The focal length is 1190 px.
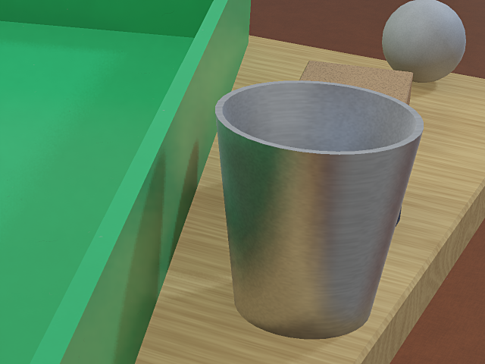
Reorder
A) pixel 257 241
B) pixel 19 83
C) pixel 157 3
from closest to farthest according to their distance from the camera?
pixel 257 241 < pixel 19 83 < pixel 157 3

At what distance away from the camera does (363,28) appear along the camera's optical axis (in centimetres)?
367.9

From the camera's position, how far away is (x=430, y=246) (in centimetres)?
58.7

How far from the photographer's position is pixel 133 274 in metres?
0.451

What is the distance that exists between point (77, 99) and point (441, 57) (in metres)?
0.242

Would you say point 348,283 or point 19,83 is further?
point 19,83

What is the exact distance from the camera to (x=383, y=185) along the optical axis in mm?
469

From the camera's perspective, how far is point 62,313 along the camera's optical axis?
1.181 ft

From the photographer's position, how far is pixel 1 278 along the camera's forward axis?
0.526m

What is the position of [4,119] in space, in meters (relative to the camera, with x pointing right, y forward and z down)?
(-0.140, 0.704, -0.037)

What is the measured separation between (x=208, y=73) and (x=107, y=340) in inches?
10.06

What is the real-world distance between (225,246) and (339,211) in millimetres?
119

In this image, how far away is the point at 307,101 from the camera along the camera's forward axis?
1.740ft

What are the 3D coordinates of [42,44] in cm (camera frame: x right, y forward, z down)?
(-14.1, 84.2, -9.7)

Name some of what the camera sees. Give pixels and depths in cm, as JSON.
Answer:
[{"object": "cup", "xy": [311, 200], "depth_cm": 46.4}]

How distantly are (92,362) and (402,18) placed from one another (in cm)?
47.1

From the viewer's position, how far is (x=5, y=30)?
2.845ft

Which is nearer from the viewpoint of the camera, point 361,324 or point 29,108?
point 361,324
